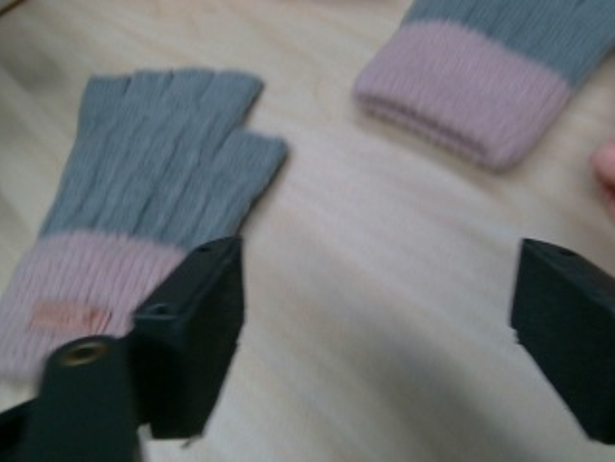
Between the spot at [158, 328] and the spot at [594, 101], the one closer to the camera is the spot at [158, 328].
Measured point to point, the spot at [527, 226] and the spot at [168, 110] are 169 millimetres apart.
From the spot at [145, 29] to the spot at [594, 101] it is 244 millimetres.
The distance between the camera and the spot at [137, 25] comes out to 258 millimetres.
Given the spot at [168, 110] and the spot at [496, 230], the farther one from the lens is the spot at [168, 110].
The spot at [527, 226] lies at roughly 153 millimetres from the camera.
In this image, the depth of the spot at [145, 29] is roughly 255 millimetres.
